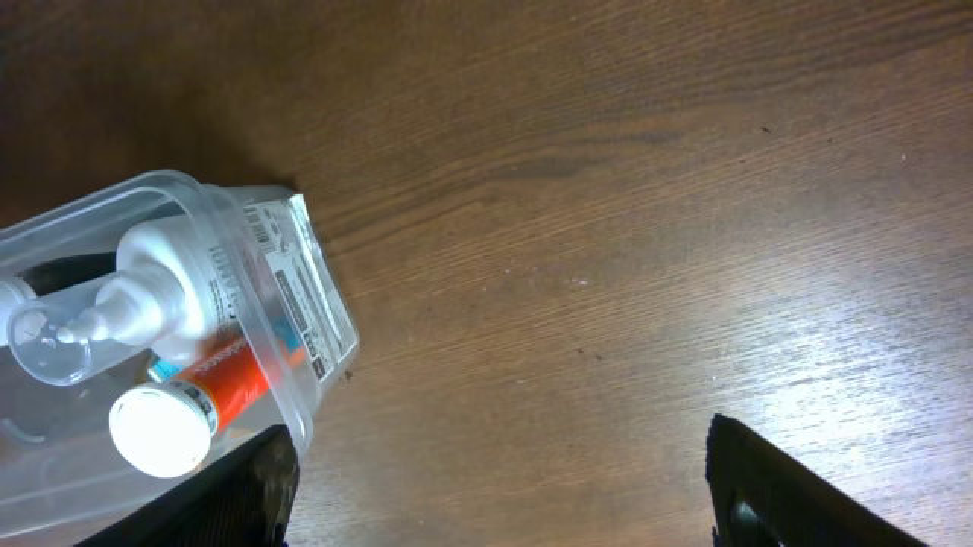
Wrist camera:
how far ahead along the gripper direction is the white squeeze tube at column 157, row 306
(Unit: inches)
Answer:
3.6
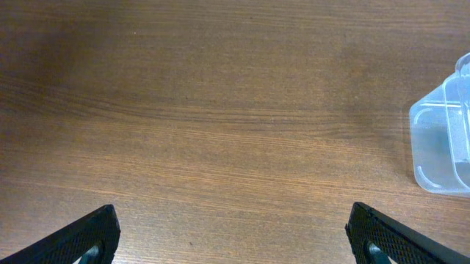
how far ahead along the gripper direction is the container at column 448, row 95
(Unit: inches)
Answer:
6.2
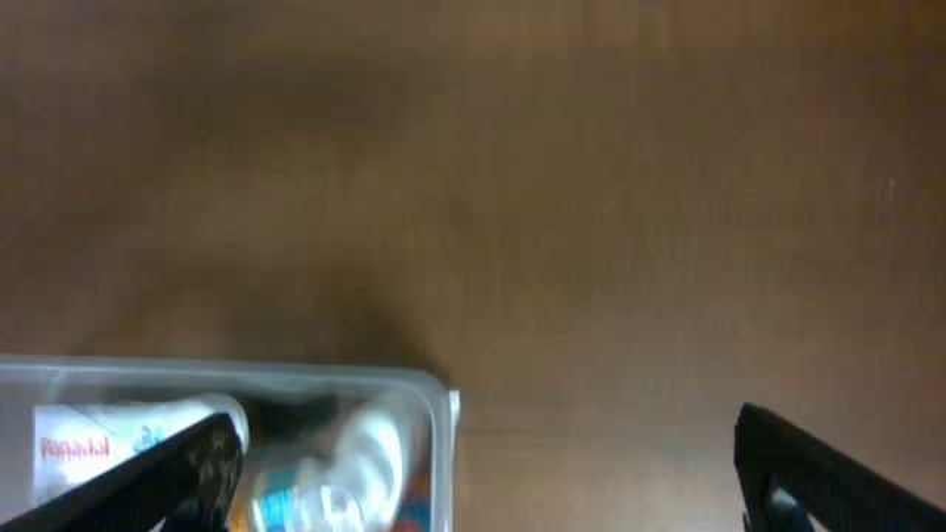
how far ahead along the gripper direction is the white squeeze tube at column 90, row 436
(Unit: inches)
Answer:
5.8
